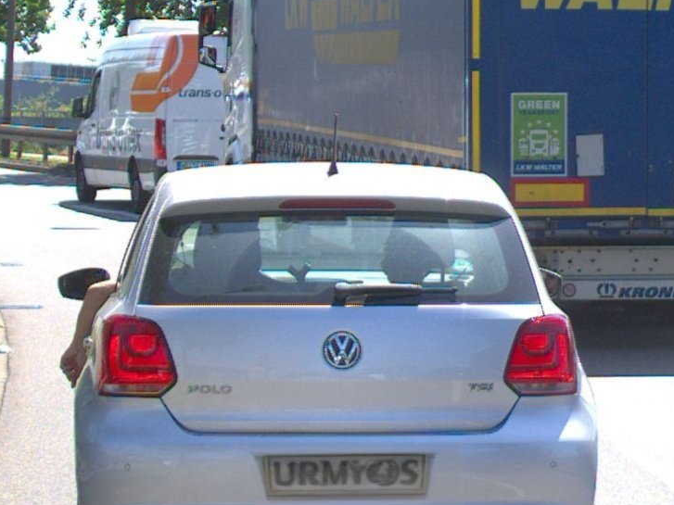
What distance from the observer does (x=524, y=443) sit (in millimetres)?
9555

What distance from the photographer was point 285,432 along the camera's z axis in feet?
31.2

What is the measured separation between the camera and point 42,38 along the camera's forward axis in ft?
233

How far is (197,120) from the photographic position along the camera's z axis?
44.8m

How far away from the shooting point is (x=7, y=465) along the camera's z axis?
1478cm

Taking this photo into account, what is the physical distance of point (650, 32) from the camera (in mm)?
22019

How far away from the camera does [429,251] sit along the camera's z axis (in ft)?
33.7

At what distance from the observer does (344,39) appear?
30.4 meters

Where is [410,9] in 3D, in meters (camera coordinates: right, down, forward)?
(0.59, -1.95, 25.66)

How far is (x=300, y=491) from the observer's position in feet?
31.2
